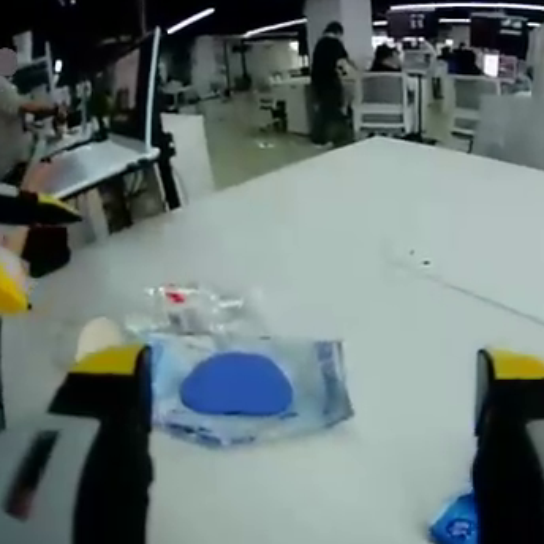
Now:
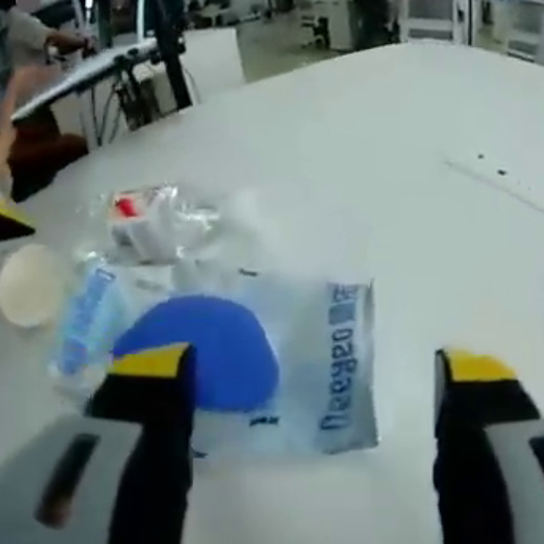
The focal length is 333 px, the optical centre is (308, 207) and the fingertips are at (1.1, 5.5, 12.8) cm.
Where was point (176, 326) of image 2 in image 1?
[219, 371]
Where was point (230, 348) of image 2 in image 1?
[260, 380]
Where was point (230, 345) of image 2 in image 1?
[260, 379]
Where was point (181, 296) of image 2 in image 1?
[221, 353]
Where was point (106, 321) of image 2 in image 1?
[169, 372]
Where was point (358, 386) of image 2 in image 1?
[340, 392]
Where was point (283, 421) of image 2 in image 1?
[299, 416]
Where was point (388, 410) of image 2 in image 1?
[358, 404]
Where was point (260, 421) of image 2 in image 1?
[285, 416]
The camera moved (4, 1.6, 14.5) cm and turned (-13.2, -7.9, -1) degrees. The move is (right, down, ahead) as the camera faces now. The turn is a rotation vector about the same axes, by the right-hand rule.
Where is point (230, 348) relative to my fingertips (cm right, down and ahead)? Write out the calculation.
In image 1: (260, 380)
Lens distortion: large, but it has little effect on this depth
Without the rotation = (260, 380) rotated by (13.2, 7.9, 1) degrees = (306, 290)
Disparity in x = 306 - 230 = 76 px
Pixels from centre = 306 - 308 = -2 px
Depth = (focal length * move right - pixels from centre * move ahead) / disparity = (333 * 4 - (-2) * 14.5) / 76 = (1332 - (-29)) / 76 = 1361 / 76 = 17.9 cm
Right of the camera: about -4.6 cm
Down from the camera: about 8.3 cm
Offset = (right, down, depth) - fingertips = (-4.6, 8.3, 17.9) - (1.1, 5.5, 12.8) = (-5.7, 2.8, 5.1) cm
Would the fingertips close on that exact spot? no
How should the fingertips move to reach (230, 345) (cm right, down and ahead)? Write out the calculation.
In image 1: (260, 379)
Lens distortion: large, but it has little effect on this depth
Without the rotation = (260, 379) rotated by (13.2, 7.9, 1) degrees = (306, 289)
Disparity in x = 306 - 230 = 76 px
Pixels from centre = 306 - 308 = -2 px
Depth = (focal length * move right - pixels from centre * move ahead) / disparity = (333 * 4 - (-2) * 14.5) / 76 = (1332 - (-29)) / 76 = 1361 / 76 = 17.9 cm
Right of the camera: about -4.6 cm
Down from the camera: about 8.1 cm
Offset = (right, down, depth) - fingertips = (-4.6, 8.1, 17.9) - (1.1, 5.5, 12.8) = (-5.7, 2.6, 5.1) cm
Would the fingertips close on that exact spot? no
